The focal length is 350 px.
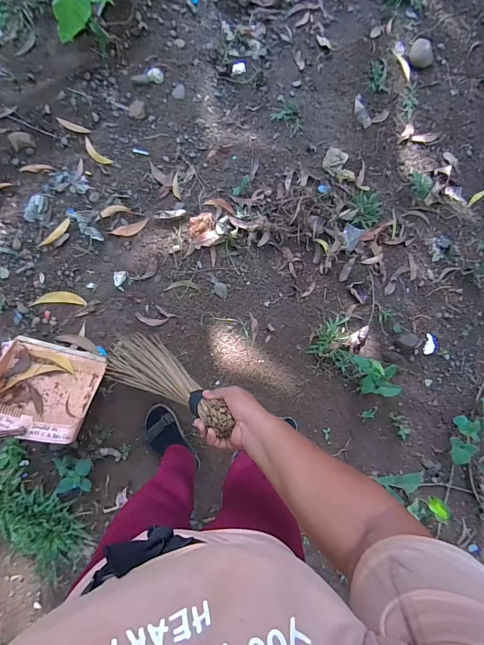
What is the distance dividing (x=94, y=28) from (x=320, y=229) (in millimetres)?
997

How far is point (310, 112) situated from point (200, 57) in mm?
451

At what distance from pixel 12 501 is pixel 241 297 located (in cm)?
91.3

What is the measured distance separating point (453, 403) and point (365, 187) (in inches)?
33.97

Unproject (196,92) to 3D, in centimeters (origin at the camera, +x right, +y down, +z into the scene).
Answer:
(-16.5, -83.7, 128.4)

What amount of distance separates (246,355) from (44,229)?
0.791 m

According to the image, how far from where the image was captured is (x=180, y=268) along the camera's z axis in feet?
3.953

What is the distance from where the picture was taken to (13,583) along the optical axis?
107.7 centimetres

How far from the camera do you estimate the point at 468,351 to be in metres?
1.330

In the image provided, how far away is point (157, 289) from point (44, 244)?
39.5cm

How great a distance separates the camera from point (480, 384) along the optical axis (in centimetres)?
132.6

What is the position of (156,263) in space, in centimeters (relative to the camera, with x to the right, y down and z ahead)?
(-29.2, -20.1, 120.7)

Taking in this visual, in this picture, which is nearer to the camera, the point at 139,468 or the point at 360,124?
the point at 139,468

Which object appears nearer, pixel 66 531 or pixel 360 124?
pixel 66 531

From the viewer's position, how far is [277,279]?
1.229m

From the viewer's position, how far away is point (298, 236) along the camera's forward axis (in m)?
1.228

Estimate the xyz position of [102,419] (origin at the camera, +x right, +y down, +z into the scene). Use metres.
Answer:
(-0.443, 0.308, 1.124)

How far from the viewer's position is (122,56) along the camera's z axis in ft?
4.082

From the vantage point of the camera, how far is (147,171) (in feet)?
4.043

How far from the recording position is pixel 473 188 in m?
1.367

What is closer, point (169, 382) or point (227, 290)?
point (169, 382)

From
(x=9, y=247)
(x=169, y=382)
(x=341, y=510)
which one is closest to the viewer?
(x=341, y=510)

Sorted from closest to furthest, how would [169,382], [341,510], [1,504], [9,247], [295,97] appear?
[341,510] < [169,382] < [1,504] < [9,247] < [295,97]
